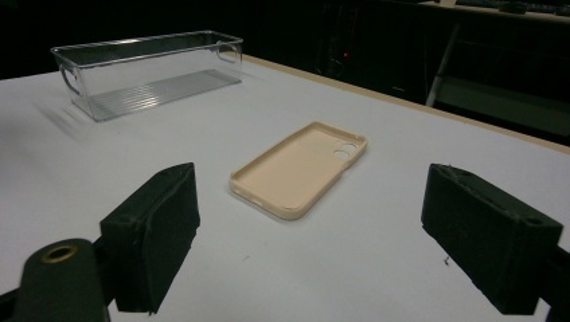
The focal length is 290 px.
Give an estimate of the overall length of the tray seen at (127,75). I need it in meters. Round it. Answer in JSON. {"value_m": 0.26}
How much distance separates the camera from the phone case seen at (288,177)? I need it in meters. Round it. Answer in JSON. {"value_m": 0.30}
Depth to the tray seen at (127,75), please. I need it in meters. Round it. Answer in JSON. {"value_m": 0.38}
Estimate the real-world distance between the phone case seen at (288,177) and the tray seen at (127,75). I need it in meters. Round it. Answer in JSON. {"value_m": 0.26}
